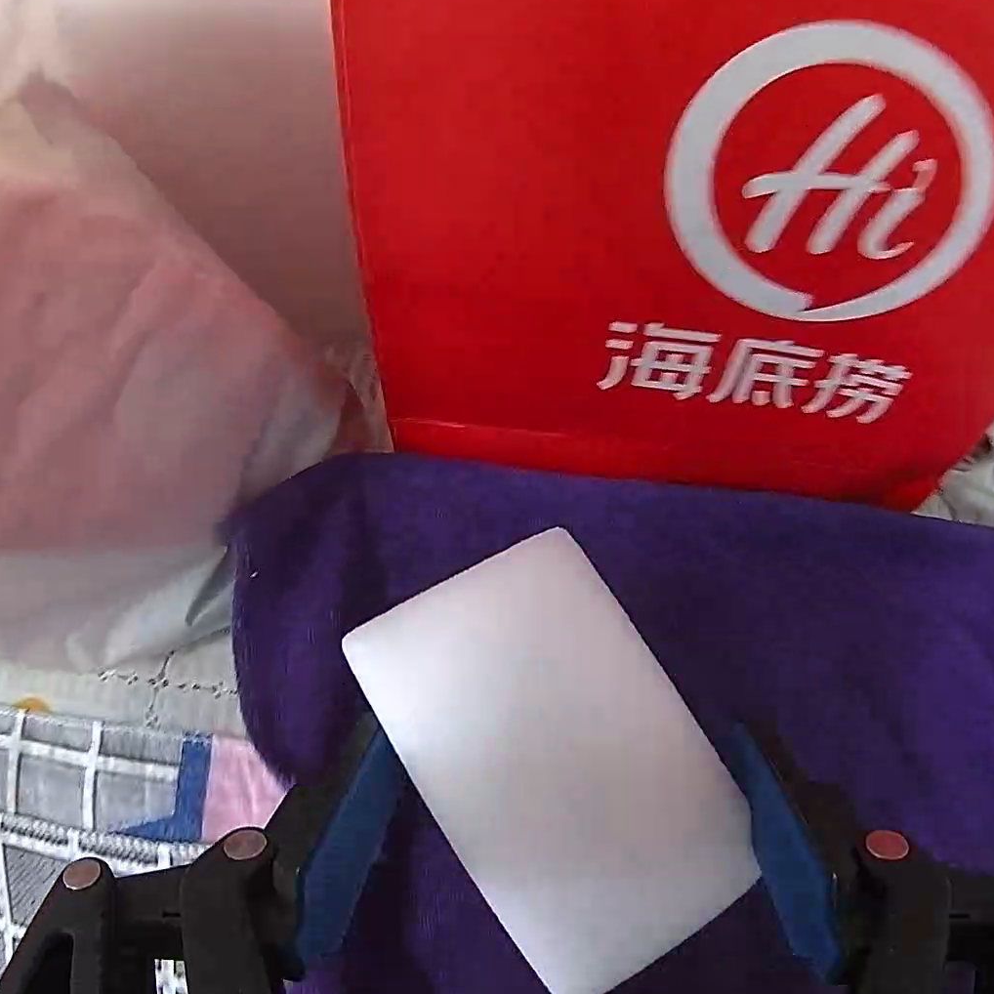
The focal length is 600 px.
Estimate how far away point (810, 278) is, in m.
0.131
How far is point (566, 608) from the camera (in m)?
0.113
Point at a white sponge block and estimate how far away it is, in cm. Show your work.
Pixel: (545, 753)
Edges: (443, 834), (677, 689)
Span in the image = √((677 - 443)² + (834 - 689)²) = 275 px
Physical span ≈ 5.0 cm
Distance = focal length · physical span / span in the image = 600 · 5.0 / 275 = 10.9 cm
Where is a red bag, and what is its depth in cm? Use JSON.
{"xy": [672, 185], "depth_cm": 11.1}
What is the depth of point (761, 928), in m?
0.169
